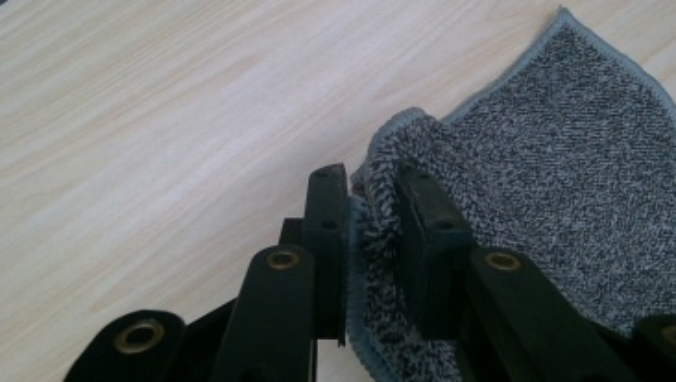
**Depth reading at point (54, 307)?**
Around 20 cm.

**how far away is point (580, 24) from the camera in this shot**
Around 20 cm.

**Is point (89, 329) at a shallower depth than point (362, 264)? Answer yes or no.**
No.

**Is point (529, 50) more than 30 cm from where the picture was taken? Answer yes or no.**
No.

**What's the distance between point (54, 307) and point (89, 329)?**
Around 2 cm.

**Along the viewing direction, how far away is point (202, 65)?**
Around 21 cm.

